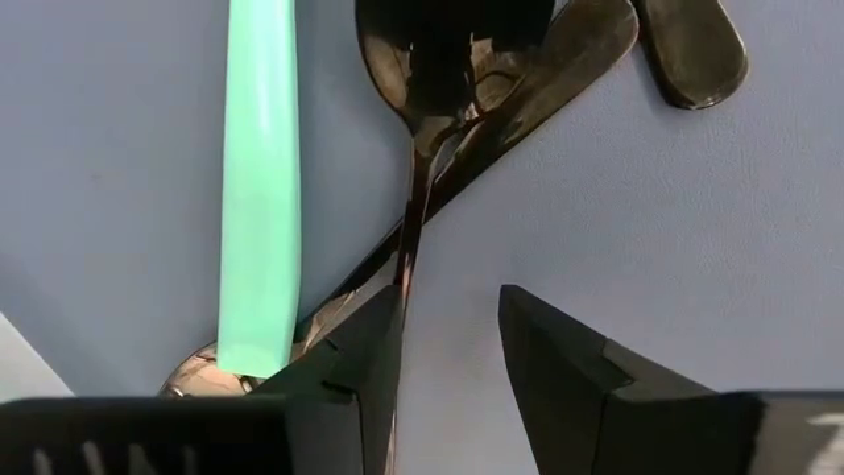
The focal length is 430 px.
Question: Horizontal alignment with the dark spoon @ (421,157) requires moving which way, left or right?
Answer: left

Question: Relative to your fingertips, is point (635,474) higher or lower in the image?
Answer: lower

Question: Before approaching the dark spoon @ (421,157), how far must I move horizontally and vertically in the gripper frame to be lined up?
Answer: 11 mm to the left / 37 mm up

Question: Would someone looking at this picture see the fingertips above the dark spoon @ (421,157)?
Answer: no

